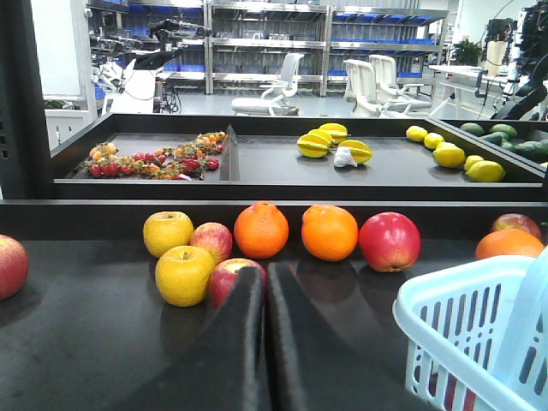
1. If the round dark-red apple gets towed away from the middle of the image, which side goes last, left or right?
left
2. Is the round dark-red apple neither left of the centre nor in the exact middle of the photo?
yes
